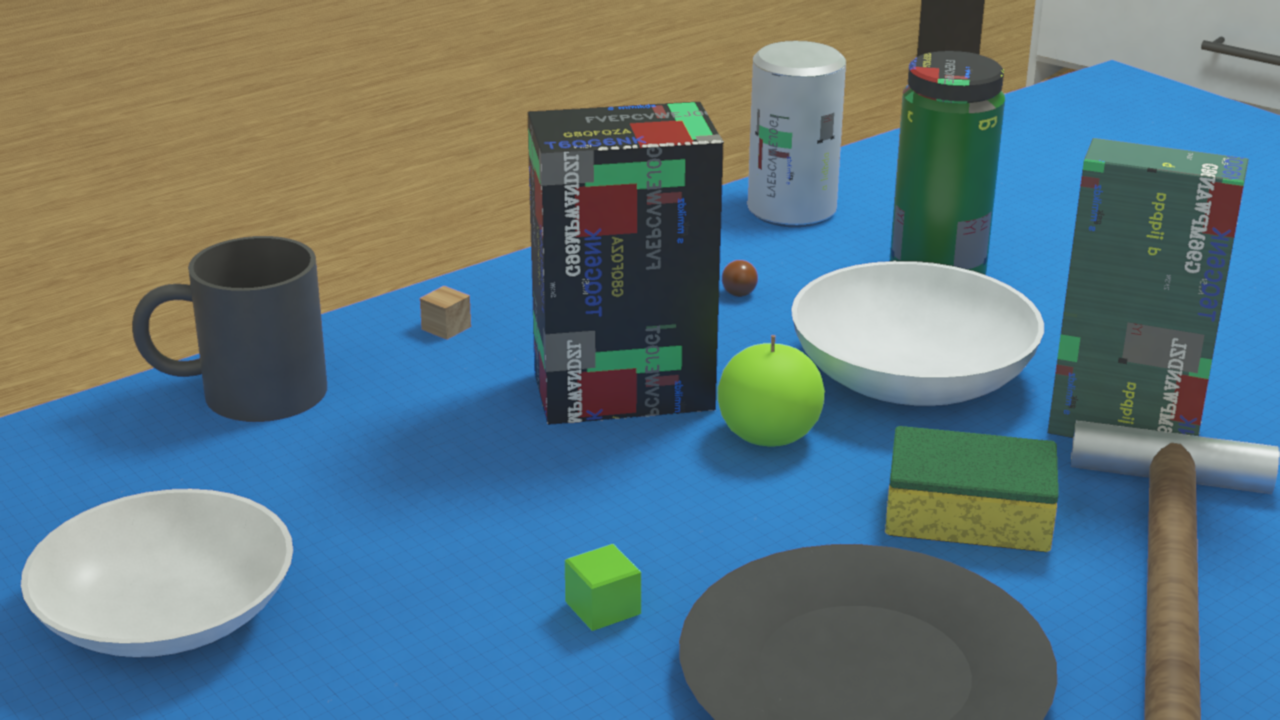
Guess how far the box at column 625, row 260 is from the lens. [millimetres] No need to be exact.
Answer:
1026
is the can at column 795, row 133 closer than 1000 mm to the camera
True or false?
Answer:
false
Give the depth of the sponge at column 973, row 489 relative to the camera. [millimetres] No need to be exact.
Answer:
944
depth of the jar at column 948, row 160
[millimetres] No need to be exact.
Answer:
1172
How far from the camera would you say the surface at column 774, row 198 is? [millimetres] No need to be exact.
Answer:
1306
